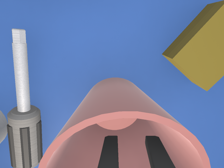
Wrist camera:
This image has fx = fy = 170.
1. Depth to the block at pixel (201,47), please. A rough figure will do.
approximately 0.12 metres
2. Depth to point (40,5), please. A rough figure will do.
approximately 0.13 metres
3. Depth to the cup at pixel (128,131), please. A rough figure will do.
approximately 0.16 metres
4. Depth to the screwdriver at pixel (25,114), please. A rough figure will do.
approximately 0.14 metres
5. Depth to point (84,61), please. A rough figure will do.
approximately 0.15 metres
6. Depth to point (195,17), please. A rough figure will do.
approximately 0.14 metres
